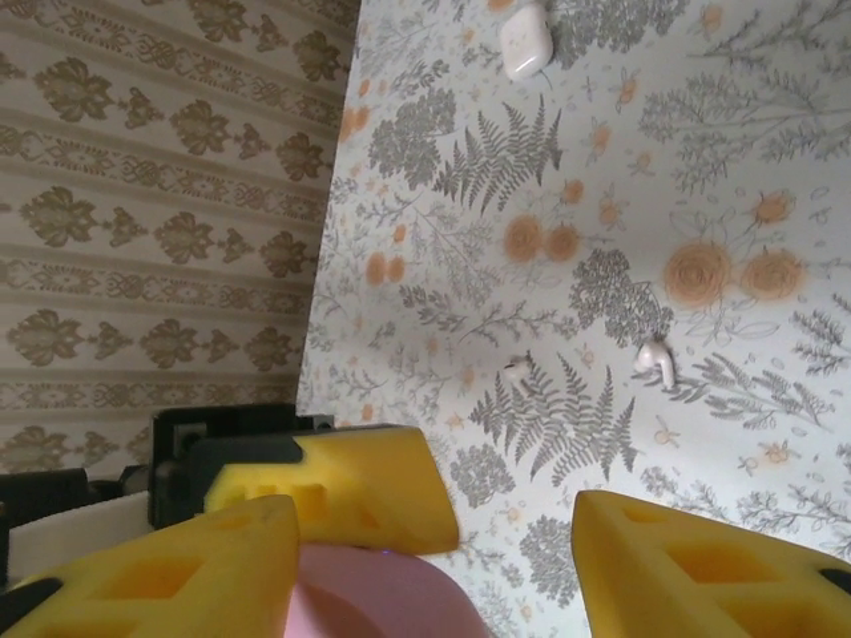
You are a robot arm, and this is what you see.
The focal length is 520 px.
From the end effector fingertips to the white pebble-shaped case at [528, 37] it is 42 cm.
